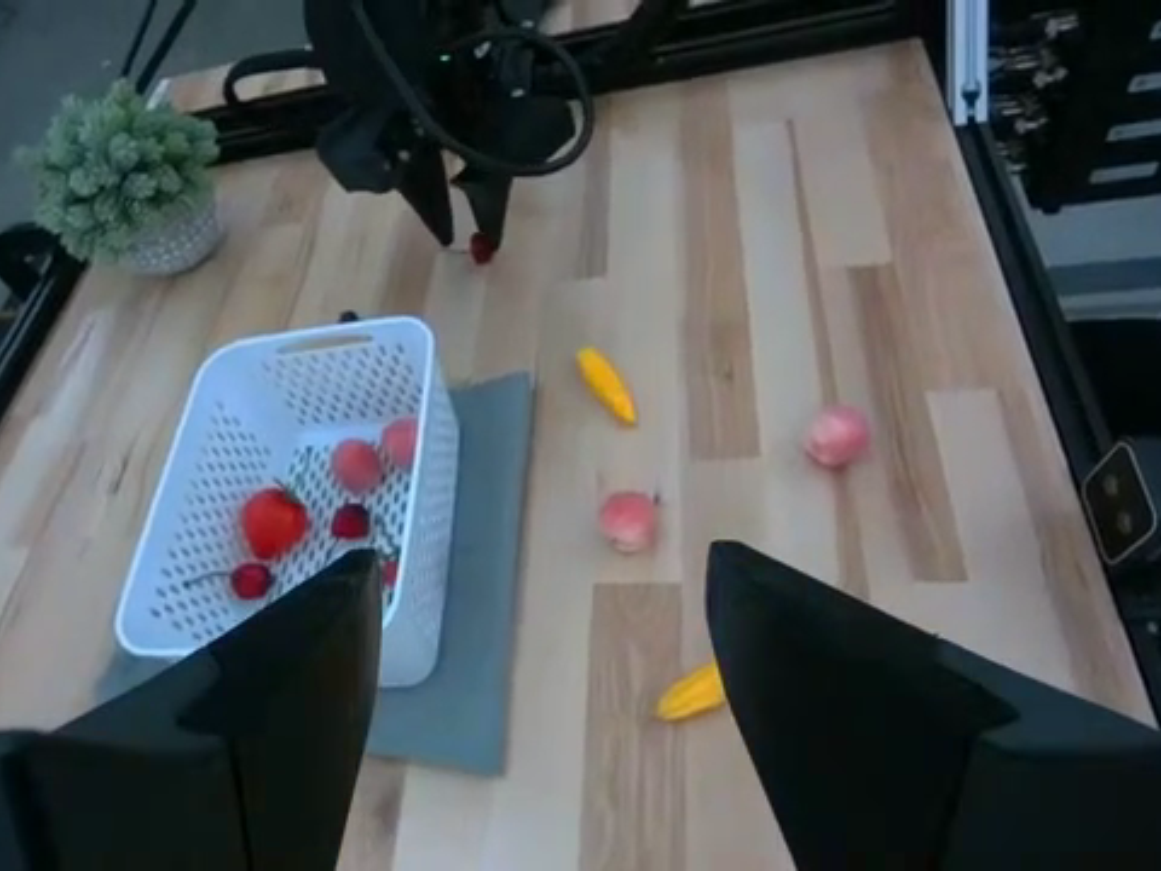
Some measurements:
The strawberry at 274,516 is roughly 3.9 cm across.
The vector from the tiny red fruit at 252,577 to the strawberry at 274,516 has a length of 3.7 cm.
From where the picture was taken, the strawberry at 274,516 is about 45.8 cm away.
